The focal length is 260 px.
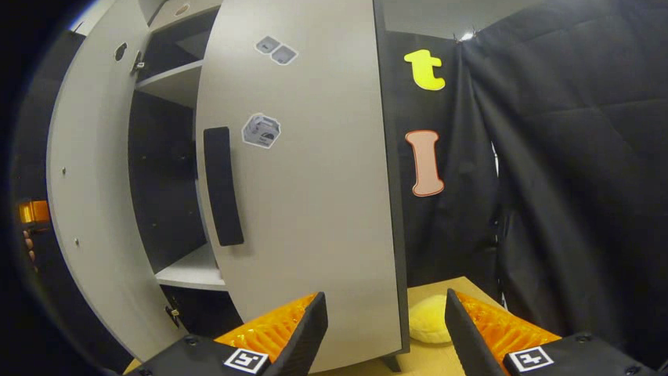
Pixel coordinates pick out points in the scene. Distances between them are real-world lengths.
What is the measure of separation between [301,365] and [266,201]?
0.729 feet

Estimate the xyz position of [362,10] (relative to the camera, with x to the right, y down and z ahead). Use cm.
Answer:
(2.5, -31.8, 30.0)

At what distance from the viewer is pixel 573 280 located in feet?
1.62

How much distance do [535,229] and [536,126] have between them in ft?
1.49

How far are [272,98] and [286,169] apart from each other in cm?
9.9

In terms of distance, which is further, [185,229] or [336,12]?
[185,229]

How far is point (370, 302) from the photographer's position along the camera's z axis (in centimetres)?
34.2

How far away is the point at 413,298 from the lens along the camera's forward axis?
84.7 centimetres

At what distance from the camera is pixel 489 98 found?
917mm

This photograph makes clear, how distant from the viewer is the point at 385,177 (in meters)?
0.33

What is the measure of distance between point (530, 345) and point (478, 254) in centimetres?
110.8

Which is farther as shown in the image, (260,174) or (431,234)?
(431,234)

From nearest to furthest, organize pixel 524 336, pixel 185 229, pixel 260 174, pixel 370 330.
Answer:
pixel 524 336 → pixel 260 174 → pixel 370 330 → pixel 185 229

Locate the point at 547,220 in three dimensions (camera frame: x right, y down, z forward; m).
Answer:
(0.756, 0.135, 0.648)

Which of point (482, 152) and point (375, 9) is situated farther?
point (482, 152)

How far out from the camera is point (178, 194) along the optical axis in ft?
1.86

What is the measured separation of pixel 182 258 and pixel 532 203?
1.17 meters

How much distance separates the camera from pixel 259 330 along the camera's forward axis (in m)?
0.10

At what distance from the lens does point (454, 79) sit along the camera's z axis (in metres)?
1.05

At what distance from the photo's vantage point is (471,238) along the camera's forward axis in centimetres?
97.8

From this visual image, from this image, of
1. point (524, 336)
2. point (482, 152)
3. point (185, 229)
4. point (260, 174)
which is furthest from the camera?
point (482, 152)

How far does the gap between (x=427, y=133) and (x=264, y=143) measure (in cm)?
88.4

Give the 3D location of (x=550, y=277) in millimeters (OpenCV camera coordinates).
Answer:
(773, 386, 602)
